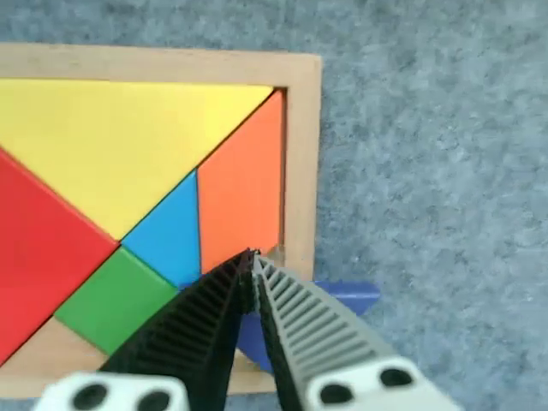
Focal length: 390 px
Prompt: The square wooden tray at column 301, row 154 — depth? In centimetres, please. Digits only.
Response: 12.0

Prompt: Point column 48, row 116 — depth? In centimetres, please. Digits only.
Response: 11.0

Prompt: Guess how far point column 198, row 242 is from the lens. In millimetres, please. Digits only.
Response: 124

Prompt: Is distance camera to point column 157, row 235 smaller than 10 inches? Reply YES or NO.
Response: YES

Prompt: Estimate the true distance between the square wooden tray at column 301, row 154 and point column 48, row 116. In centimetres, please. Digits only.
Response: 7.4

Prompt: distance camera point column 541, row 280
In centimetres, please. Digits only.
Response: 14.6

